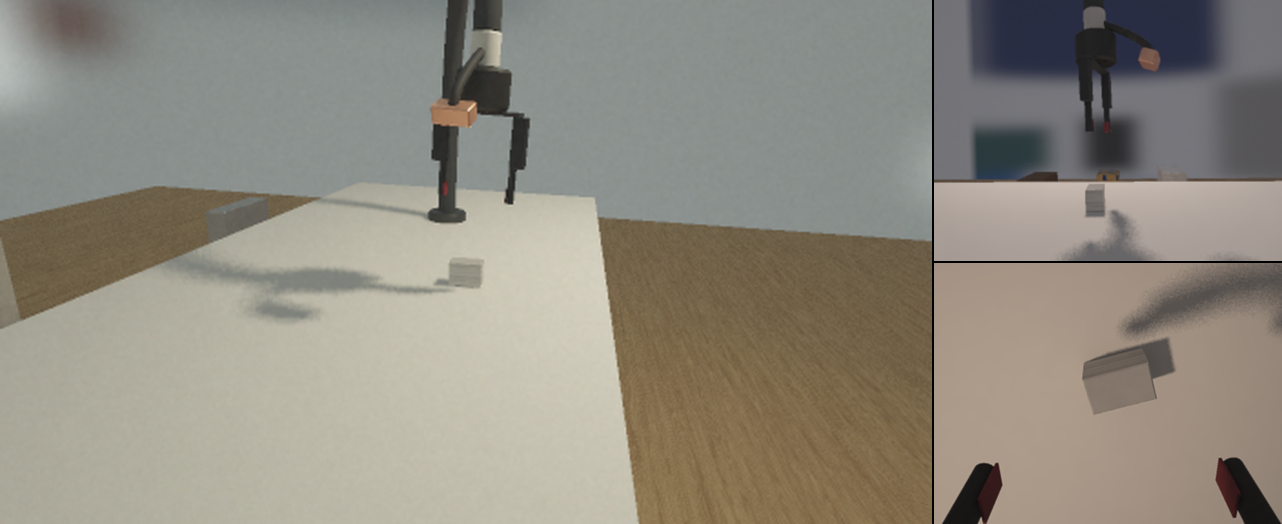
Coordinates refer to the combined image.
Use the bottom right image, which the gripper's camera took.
Along the gripper's axis, how far is the block at pixel <1118, 381> ahead of the jaws? Reply in plain English.
=> Around 10.1 cm forward.
The block at pixel <1118, 381> sideways from the fingers: how far? Reply in plain English.
=> Roughly 0.8 cm to the right.
